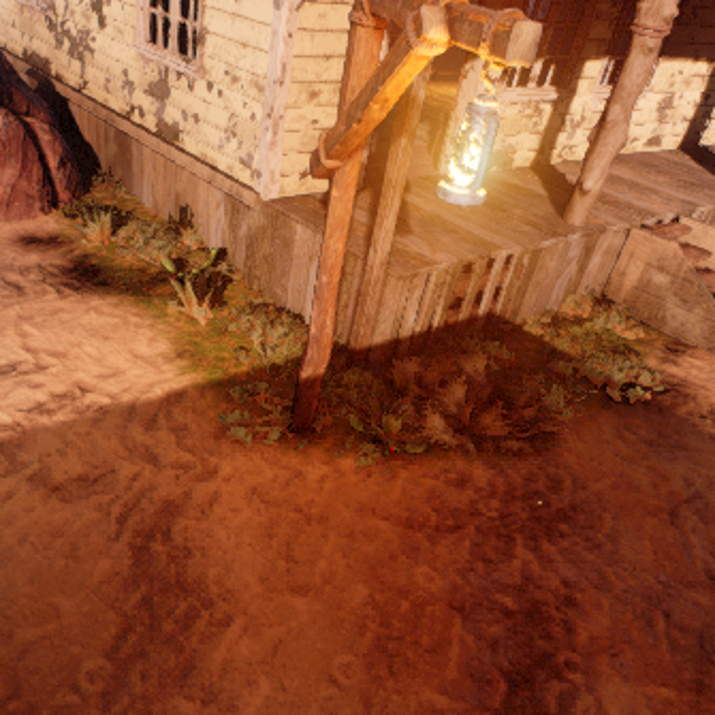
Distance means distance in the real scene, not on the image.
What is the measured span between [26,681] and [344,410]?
339cm

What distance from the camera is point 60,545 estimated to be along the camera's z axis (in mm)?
4047

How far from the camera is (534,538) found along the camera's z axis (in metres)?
5.03

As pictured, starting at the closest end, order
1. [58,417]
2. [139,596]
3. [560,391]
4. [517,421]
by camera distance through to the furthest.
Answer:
[139,596] → [58,417] → [517,421] → [560,391]

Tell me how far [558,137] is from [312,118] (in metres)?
4.43

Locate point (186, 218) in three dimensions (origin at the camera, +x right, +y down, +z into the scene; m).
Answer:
(-2.17, -1.68, 8.69)

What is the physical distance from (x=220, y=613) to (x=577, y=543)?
8.81ft

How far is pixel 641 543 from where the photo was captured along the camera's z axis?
205 inches

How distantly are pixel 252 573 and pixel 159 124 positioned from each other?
631cm

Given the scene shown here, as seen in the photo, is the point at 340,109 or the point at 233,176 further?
the point at 233,176

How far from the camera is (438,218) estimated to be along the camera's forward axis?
300 inches

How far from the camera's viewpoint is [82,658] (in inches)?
133

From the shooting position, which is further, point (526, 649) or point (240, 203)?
point (240, 203)

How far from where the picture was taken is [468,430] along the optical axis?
5541 millimetres

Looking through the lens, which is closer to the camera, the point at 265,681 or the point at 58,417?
the point at 265,681

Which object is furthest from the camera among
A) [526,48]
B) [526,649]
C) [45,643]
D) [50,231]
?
[50,231]

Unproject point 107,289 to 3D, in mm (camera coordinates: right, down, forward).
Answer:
(-2684, -702, 7201)

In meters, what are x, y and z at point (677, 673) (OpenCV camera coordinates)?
(1.92, 1.94, 4.17)

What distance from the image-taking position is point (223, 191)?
318 inches

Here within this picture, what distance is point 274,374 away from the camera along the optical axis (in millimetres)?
6300

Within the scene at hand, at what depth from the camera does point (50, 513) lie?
425 centimetres

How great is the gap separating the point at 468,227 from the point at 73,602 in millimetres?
5486

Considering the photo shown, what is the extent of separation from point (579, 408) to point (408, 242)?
2256mm
